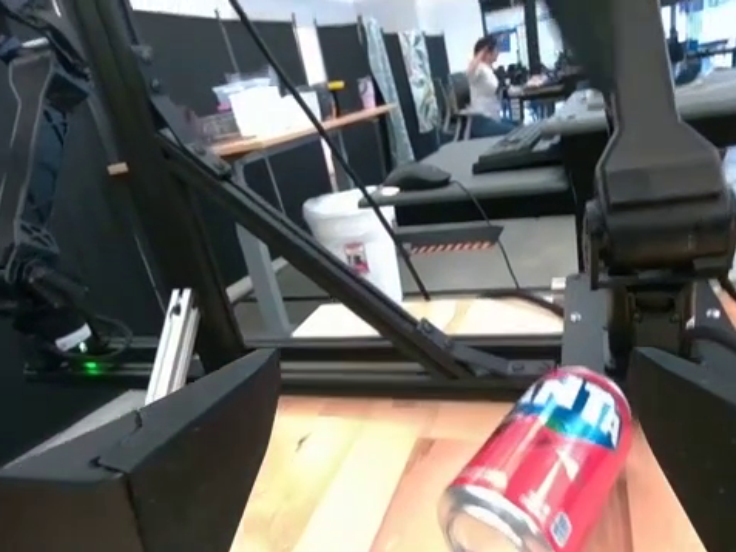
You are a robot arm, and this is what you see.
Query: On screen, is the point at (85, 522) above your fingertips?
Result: No.
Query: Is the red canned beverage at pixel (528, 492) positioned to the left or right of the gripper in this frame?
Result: Right, I think.
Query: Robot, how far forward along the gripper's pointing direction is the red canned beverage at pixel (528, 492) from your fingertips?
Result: Estimated 7.6 centimetres.
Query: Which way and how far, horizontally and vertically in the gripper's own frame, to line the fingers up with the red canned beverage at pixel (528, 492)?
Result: You'd move 4.1 centimetres to the right and 10.8 centimetres down.
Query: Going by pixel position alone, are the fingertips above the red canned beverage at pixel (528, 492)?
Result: Yes.
